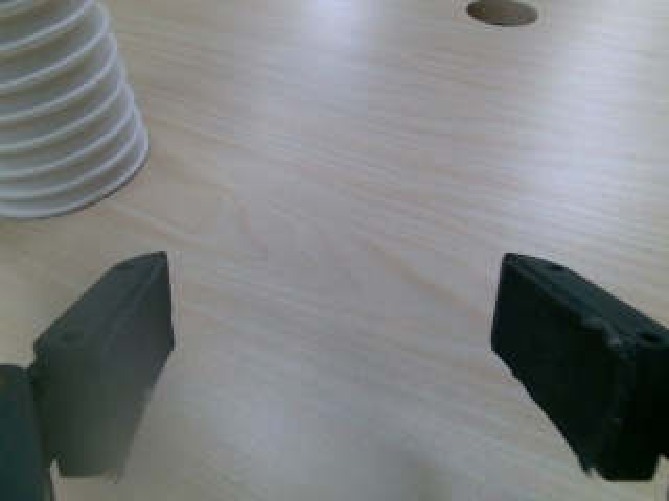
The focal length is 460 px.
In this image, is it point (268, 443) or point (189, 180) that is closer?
point (268, 443)

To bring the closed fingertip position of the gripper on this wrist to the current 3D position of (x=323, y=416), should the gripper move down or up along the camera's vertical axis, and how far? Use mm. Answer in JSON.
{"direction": "down", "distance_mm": 43}

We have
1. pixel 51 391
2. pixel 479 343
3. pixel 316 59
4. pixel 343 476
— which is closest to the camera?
pixel 51 391

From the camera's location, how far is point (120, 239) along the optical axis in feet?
0.596

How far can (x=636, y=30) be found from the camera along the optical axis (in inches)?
12.57

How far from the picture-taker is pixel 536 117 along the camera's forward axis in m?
0.248

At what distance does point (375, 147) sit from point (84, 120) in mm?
132

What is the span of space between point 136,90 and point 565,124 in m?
0.237

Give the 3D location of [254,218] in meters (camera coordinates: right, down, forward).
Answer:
(-0.035, -0.014, 0.192)

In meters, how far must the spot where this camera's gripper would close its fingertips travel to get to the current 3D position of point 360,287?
0.061

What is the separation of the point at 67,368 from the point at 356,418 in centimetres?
9.7

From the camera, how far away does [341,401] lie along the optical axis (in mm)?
143

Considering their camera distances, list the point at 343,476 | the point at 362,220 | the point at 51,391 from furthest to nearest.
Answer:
the point at 362,220
the point at 343,476
the point at 51,391

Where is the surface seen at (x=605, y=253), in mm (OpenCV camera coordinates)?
(106, 1, 188)

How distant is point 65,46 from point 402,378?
167 millimetres

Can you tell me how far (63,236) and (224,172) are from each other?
76 mm

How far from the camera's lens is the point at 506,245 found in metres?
0.188

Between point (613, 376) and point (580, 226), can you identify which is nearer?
point (613, 376)

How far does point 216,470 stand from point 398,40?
0.916 ft

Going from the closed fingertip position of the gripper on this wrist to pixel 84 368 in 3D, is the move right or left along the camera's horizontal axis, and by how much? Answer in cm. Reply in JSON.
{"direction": "left", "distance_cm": 3.4}

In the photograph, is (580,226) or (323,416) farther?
(580,226)

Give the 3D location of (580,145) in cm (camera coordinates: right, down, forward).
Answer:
(11.9, -5.2, 23.4)

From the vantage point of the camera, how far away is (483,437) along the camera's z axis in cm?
13.9

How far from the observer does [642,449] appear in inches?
2.84

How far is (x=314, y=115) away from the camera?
9.63 inches

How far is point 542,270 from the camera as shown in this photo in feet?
0.295

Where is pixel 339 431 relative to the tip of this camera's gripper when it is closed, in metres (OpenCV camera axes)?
(0.003, 0.046, 0.025)
